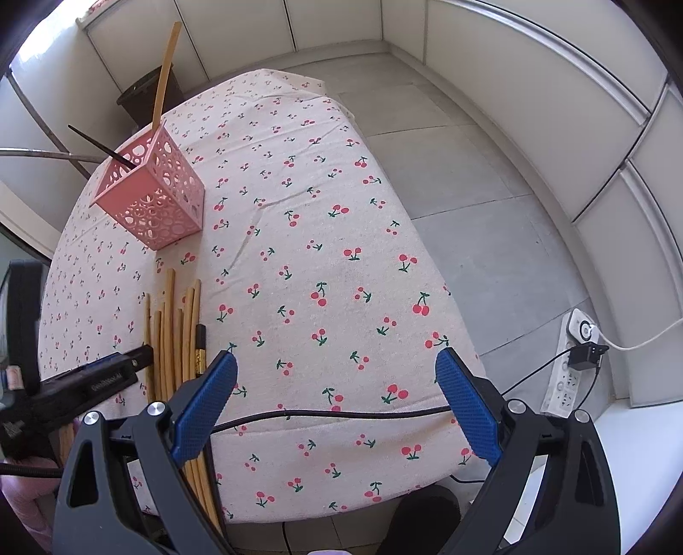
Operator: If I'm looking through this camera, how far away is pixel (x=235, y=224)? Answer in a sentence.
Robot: Relative to the camera, pixel (x=235, y=224) sits at a depth of 0.236 metres.
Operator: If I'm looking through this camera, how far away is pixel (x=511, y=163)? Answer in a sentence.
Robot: Relative to the camera, pixel (x=511, y=163) sits at a depth of 0.559 metres.
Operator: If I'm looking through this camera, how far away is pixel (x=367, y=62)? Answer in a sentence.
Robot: Relative to the camera, pixel (x=367, y=62) sits at a depth of 0.860 metres.
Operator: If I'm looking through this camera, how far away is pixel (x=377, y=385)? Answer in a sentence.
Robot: Relative to the camera, pixel (x=377, y=385) sits at a depth of 0.169 metres.
